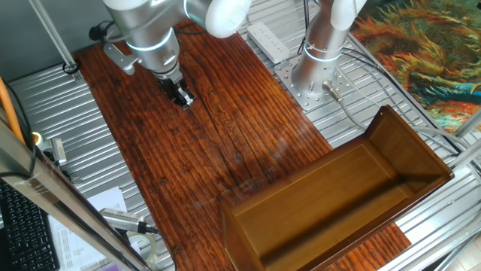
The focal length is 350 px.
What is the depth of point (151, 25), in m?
0.653
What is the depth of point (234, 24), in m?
0.653
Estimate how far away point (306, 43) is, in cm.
111.1
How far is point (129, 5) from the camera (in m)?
0.595
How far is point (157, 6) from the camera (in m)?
0.626
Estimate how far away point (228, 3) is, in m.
0.608
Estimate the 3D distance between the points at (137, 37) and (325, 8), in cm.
54.2
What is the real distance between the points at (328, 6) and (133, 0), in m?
0.556
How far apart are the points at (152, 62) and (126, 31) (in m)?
0.098
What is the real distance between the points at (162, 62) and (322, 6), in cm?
49.0
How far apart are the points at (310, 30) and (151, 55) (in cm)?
54.4
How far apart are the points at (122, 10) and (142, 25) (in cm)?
4.7
